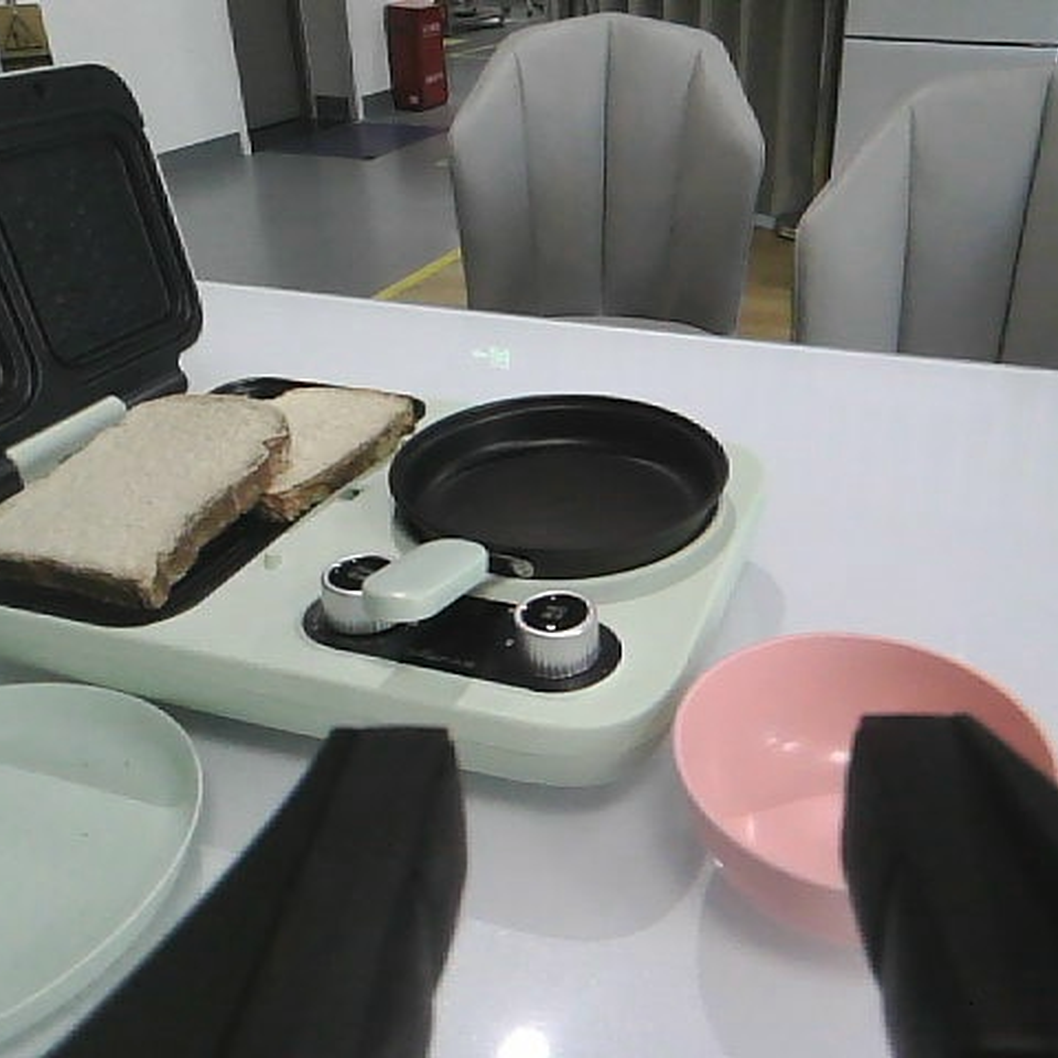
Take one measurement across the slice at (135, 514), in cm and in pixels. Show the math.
True size ≈ 13.3 cm
Edge pixels: (38, 583), (281, 412)
Size in the image = √((281 − 38)² + (583 − 412)²) = 297 px
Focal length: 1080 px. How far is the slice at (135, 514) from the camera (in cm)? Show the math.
Depth = focal length × true size / size in the image = 1080 × 13.3 / 297 = 48.4 cm
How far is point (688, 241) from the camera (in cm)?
175.1
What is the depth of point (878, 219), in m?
1.252
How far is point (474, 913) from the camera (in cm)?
39.2
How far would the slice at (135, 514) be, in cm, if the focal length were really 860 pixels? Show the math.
Depth = focal length × true size / size in the image = 860 × 13.3 / 297 = 38.5 cm
